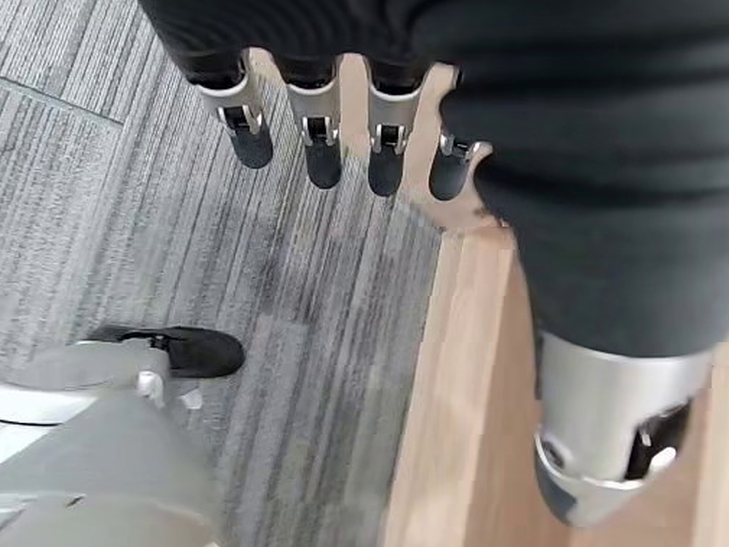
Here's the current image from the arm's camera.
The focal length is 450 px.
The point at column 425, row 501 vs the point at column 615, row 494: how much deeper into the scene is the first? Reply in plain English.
Seen from the camera, the point at column 425, row 501 lies further off than the point at column 615, row 494 by about 56.8 cm.

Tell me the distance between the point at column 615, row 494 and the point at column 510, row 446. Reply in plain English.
The point at column 510, row 446 lies at a distance from the point at column 615, row 494 of about 70.9 cm.

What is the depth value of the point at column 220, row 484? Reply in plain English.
The point at column 220, row 484 lies at roughly 57.6 cm from the camera.

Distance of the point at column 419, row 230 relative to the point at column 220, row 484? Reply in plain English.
Measured point to point, the point at column 220, row 484 and the point at column 419, row 230 are 48.4 cm apart.

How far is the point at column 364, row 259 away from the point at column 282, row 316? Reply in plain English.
Going straight from the point at column 364, row 259 to the point at column 282, row 316 covers 16.1 cm.

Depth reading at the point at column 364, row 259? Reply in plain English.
Looking through the camera, the point at column 364, row 259 is about 70.8 cm away.

